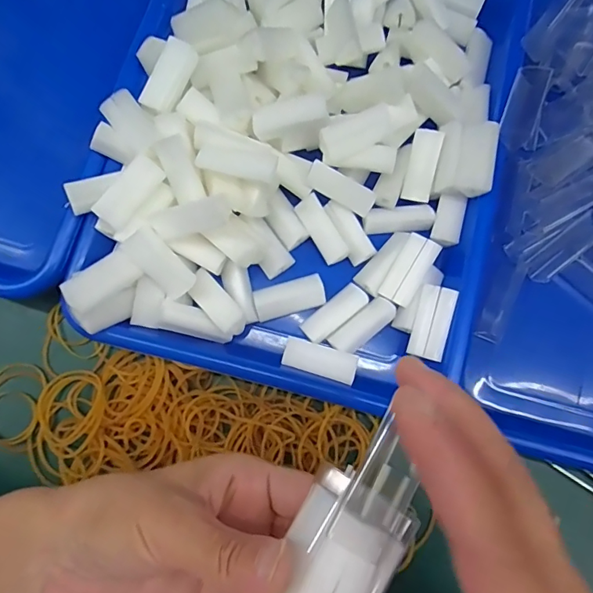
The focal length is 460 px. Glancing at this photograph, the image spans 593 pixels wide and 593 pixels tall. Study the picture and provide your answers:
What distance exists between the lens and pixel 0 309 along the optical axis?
31.6 cm

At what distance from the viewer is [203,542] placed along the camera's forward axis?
0.16m

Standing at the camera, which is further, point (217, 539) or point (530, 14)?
point (530, 14)

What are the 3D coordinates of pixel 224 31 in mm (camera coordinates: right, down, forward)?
(-45, -165, 289)

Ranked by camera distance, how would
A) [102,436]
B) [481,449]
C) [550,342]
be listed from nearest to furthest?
[481,449]
[102,436]
[550,342]

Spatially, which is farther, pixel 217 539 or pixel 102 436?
pixel 102 436

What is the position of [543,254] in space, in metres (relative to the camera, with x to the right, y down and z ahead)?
(0.161, -0.027, 0.303)

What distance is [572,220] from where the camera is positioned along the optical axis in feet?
0.98

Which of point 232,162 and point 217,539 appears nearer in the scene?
point 217,539

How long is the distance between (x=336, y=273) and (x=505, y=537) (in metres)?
0.21

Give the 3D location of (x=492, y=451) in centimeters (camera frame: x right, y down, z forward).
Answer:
(6.1, 4.8, 14.4)

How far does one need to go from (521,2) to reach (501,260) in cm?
18.4

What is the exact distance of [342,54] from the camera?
298mm

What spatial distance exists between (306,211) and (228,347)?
0.333 feet

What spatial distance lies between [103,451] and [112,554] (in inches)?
4.63

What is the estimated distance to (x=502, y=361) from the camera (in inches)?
11.87

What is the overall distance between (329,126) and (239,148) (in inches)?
2.21

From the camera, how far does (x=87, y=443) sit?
0.904 ft

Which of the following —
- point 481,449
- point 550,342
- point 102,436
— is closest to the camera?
point 481,449

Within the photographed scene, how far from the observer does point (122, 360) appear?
0.30 meters

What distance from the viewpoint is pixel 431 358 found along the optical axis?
28.1 centimetres

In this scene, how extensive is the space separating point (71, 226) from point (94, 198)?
29 millimetres

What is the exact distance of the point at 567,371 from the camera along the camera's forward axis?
307 mm
